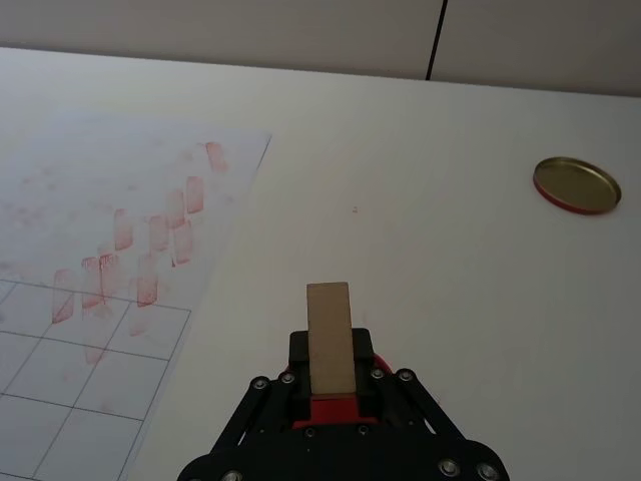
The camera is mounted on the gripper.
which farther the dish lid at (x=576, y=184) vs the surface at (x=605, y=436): The dish lid at (x=576, y=184).
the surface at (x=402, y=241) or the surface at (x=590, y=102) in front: The surface at (x=402, y=241).
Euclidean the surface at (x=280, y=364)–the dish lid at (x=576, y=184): 270 mm.
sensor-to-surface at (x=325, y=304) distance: 169 mm.
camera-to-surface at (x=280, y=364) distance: 232 mm.
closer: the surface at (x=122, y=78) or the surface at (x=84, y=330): The surface at (x=84, y=330).
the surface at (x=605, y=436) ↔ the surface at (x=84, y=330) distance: 304 mm.
